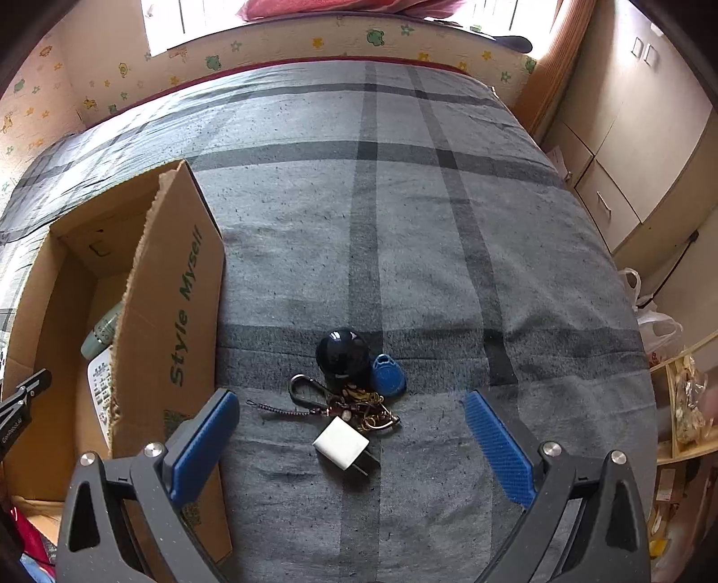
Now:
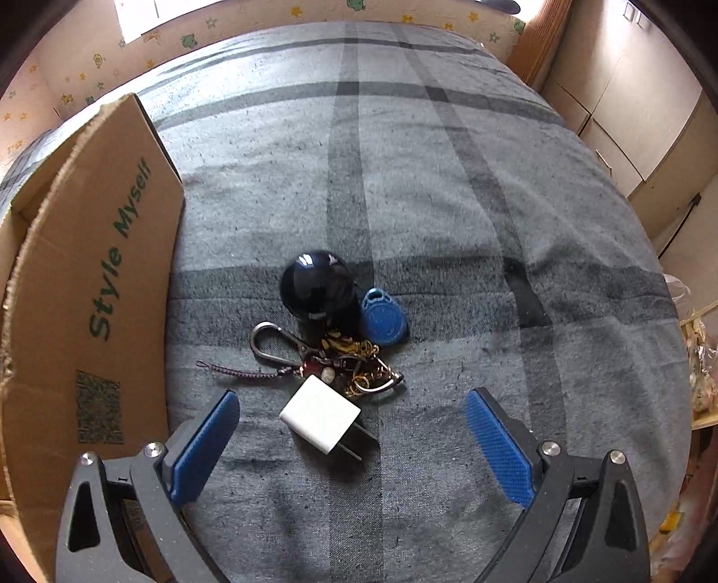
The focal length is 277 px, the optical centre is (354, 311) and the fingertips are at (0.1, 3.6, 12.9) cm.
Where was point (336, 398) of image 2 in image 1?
[352, 431]
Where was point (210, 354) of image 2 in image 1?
[256, 394]
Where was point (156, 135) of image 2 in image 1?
[204, 201]
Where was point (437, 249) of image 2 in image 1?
[432, 323]
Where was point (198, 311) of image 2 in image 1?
[245, 360]
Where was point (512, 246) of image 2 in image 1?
[493, 319]
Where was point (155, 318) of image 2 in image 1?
[209, 363]
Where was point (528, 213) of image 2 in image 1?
[512, 286]
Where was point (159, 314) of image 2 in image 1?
[211, 358]
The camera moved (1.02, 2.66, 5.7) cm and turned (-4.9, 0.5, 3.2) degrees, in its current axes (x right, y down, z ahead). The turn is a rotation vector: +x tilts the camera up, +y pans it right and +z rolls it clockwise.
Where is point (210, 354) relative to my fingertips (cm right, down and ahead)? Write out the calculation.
In image 1: (256, 394)
Lens distortion: too large to triangulate
Depth: about 14.6 cm
Right of the camera: about -8.5 cm
Down from the camera: about 2.5 cm
From the fingertips = (right, down, depth) - fingertips = (-8.5, 2.5, 14.6) - (0.1, 3.6, 12.9) = (-8.6, -1.1, 1.7) cm
Is that point where the fingertips would close? no
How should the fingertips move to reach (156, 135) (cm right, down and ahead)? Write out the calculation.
In image 1: (204, 201)
Lens distortion: too large to triangulate
Depth: about 13.9 cm
Right of the camera: about -15.2 cm
Down from the camera: about -13.5 cm
From the fingertips = (right, down, depth) - fingertips = (-15.2, -13.5, 13.9) - (0.1, 3.6, 12.9) = (-15.3, -17.1, 1.0) cm
Is that point where the fingertips would close? no
